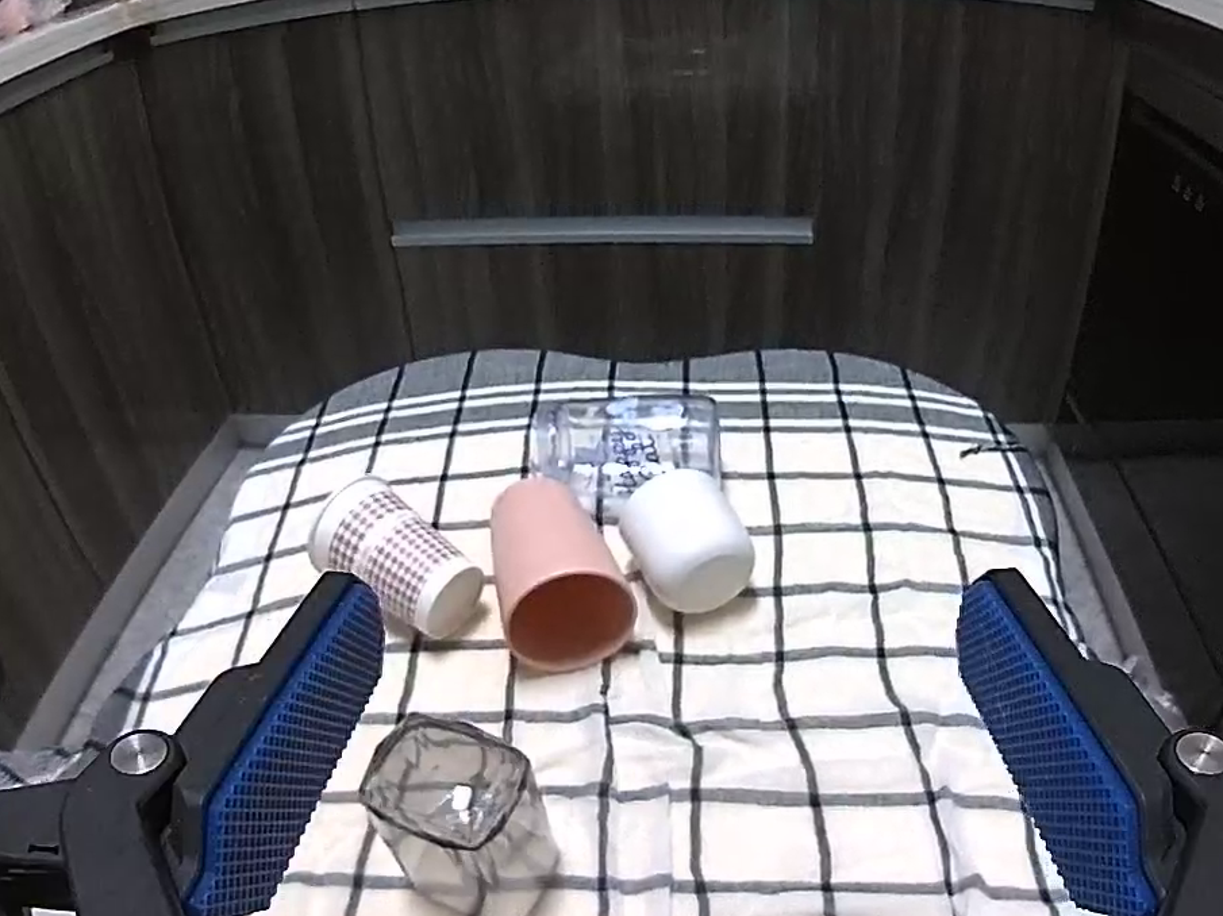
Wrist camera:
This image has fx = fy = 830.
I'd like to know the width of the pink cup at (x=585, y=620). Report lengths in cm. 6.4 centimetres.
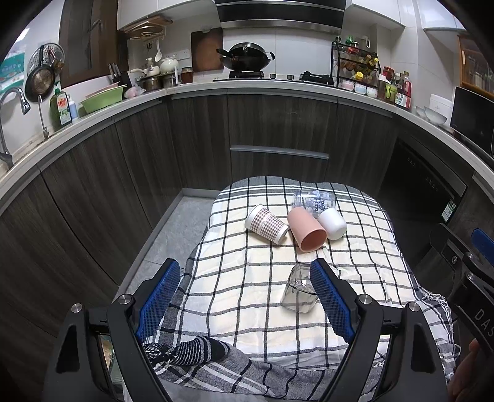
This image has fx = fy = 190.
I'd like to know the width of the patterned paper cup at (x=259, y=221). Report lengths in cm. 5.8 centimetres.
